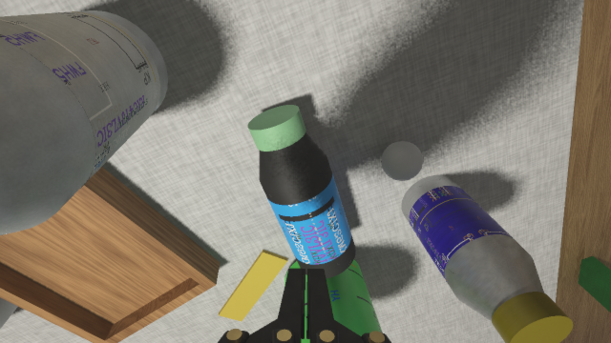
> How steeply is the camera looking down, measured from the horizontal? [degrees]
60 degrees
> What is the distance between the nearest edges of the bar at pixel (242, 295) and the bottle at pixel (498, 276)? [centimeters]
10.0 centimeters
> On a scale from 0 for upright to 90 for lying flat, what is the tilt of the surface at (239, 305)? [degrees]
90 degrees
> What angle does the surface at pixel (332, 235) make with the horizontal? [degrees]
27 degrees
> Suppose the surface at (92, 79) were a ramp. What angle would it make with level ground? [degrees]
90 degrees
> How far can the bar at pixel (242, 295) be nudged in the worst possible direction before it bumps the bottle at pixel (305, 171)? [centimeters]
2.1 centimeters
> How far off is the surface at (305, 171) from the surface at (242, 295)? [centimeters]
15.3 centimeters
